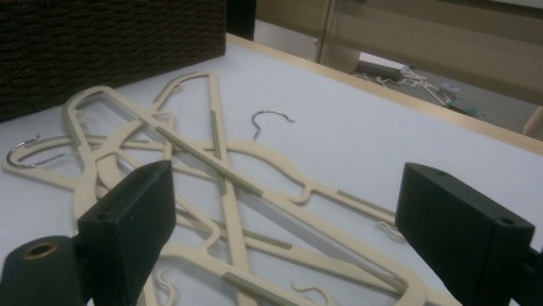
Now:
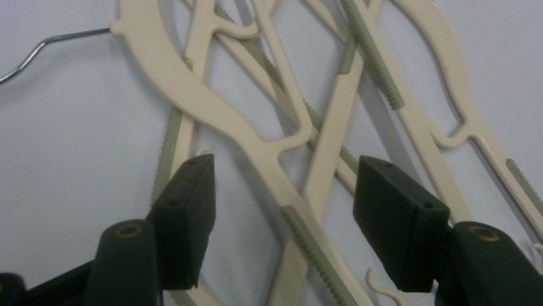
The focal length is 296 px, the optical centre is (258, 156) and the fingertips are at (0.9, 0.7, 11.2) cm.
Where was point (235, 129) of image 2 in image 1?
[175, 250]
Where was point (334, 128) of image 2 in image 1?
[232, 223]
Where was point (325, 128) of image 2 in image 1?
[227, 226]
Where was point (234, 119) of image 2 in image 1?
[171, 245]
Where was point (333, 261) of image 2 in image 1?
[268, 288]
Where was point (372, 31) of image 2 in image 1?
[228, 168]
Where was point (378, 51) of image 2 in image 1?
[237, 175]
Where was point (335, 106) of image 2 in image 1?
[228, 212]
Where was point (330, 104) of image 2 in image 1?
[224, 212]
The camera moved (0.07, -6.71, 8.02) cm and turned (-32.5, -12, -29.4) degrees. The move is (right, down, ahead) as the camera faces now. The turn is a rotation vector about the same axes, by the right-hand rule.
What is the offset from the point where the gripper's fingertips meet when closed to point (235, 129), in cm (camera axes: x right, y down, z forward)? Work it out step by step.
Same point in image 1: (175, 250)
Lens distortion: small
With the camera's turn undone = (175, 250) rotated by (32.5, 12, 29.4) degrees = (246, 47)
Parallax in y = 47 - 129 = -82 px
Pixels from centre = 47 - 156 = -109 px
Depth = (focal length · move down - pixels from centre · move ahead) / parallax = (296 · (-6.71) - (-109) · 8.02) / (-82) = (-1986.16 - (-874.18)) / (-82) = -1111.98 / (-82) = 13.6 cm
Right of the camera = (x - centre x) · depth / focal length = (235 - 258) · 13.6 / 296 = -1.1 cm
Down from the camera = (y - centre y) · depth / focal length = (129 - 156) · 13.6 / 296 = -1.2 cm
Offset = (right, down, depth) - fingertips = (-1.1, -1.2, 13.6) - (0.9, 0.7, 11.2) = (-2.0, -1.9, 2.4) cm
Between the fingers? no
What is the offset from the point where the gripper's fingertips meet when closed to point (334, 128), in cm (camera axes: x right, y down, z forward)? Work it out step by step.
Same point in image 1: (232, 223)
Lens distortion: small
With the camera's turn undone = (232, 223) rotated by (32.5, 12, 29.4) degrees = (307, 51)
Parallax in y = 51 - 128 = -77 px
Pixels from centre = 51 - 156 = -105 px
Depth = (focal length · move down - pixels from centre · move ahead) / parallax = (296 · (-6.71) - (-105) · 8.02) / (-77) = (-1986.16 - (-842.1)) / (-77) = -1144.06 / (-77) = 14.9 cm
Right of the camera = (x - centre x) · depth / focal length = (334 - 258) · 14.9 / 296 = 3.8 cm
Down from the camera = (y - centre y) · depth / focal length = (128 - 156) · 14.9 / 296 = -1.4 cm
Offset = (right, down, depth) - fingertips = (3.8, -1.4, 14.9) - (0.9, 0.7, 11.2) = (2.9, -2.1, 3.7) cm
Between the fingers? no
